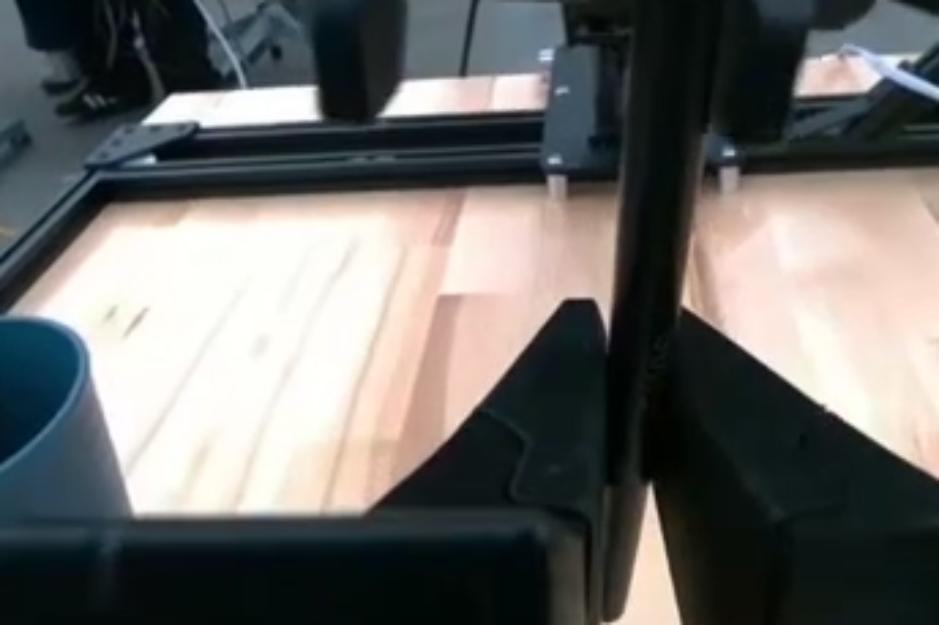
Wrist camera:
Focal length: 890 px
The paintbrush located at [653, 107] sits 1.8 inches from the gripper's fingertips.
